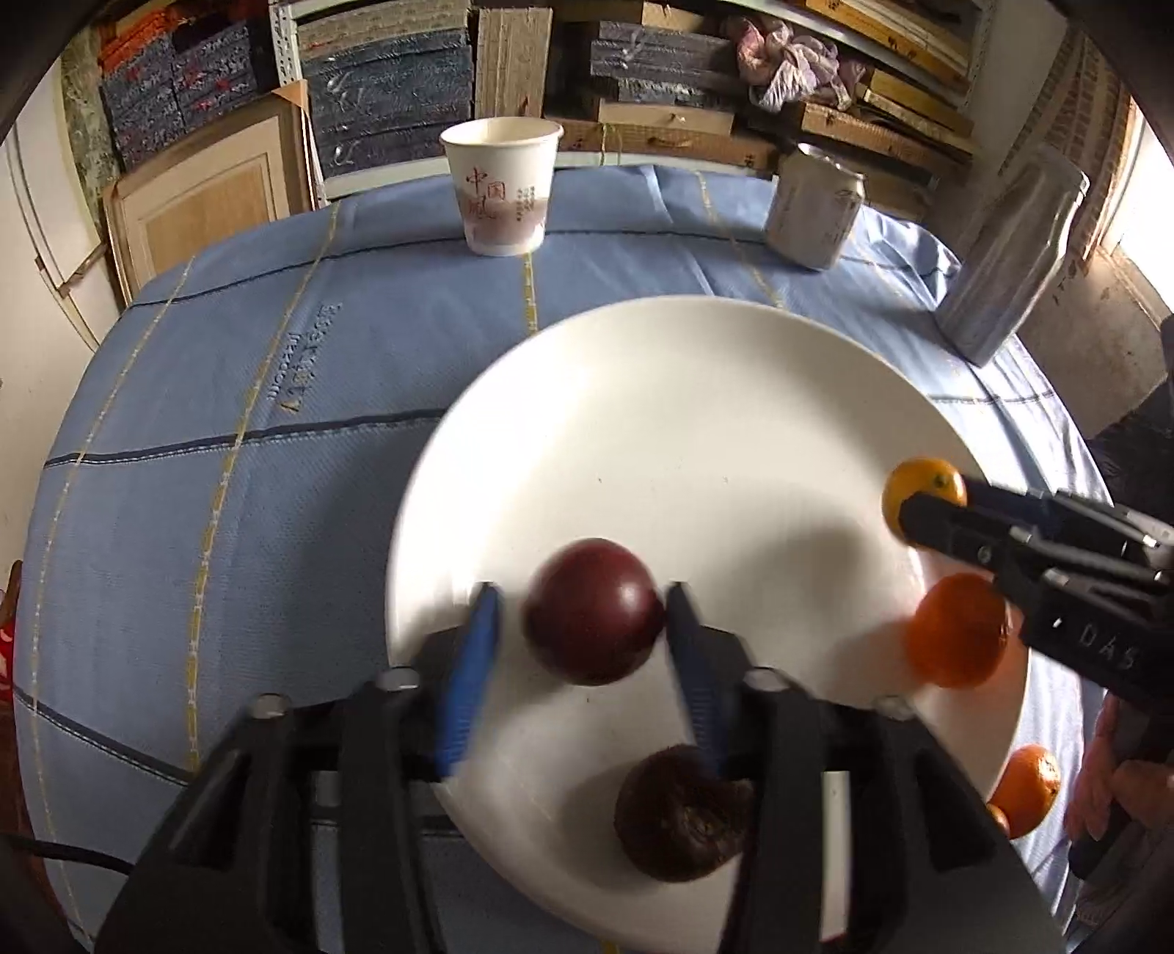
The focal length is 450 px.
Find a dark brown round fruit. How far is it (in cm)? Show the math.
Pixel: (593, 614)
Edge pixels: (541, 662), (644, 566)
Size in the image = √((644 − 541)² + (662 − 566)²) = 141 px
Physical size ≈ 3.5 cm
Depth = focal length × physical size ÷ size in the image = 450 × 3.5 ÷ 141 = 11.2 cm
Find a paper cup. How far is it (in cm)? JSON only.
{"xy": [503, 157], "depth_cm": 19.8}
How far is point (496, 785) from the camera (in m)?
0.098
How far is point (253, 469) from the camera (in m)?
0.172
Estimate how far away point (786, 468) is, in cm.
18.0
